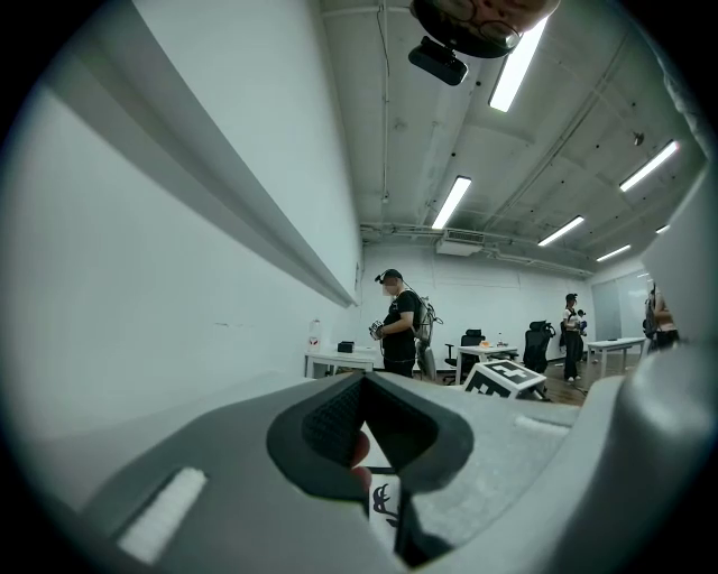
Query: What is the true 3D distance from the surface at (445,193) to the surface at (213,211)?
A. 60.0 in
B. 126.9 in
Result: B
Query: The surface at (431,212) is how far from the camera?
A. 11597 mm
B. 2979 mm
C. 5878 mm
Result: B
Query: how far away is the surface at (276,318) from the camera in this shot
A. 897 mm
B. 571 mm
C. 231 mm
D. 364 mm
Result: A
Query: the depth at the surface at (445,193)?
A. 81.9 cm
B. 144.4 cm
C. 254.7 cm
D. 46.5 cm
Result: C
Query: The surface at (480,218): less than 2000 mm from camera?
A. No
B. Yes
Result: A
